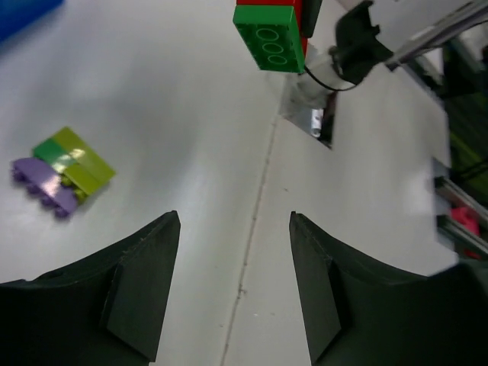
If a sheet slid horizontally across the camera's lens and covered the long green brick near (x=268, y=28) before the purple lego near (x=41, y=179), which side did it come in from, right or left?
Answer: right
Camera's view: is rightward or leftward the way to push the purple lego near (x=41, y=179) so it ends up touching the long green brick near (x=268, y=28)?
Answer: rightward
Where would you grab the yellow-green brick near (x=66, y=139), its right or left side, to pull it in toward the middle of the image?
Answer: right
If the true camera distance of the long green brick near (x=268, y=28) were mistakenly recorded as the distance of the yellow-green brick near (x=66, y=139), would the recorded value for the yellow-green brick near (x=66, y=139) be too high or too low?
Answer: too low
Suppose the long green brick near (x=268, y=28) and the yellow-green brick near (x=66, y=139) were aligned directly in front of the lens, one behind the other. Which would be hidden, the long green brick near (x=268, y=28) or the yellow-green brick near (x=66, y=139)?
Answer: the yellow-green brick
